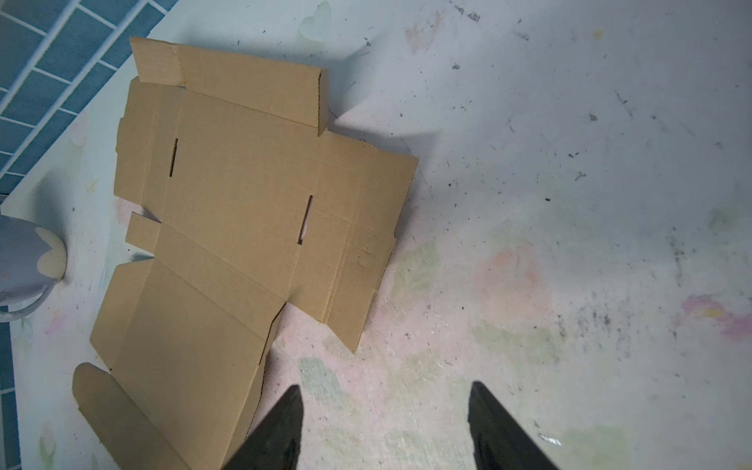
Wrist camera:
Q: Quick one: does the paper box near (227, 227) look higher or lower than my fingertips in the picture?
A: higher
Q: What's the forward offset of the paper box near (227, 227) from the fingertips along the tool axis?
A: 0.180 m
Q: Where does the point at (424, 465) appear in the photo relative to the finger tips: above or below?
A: below
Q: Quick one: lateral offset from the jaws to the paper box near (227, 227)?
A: 0.149 m to the left
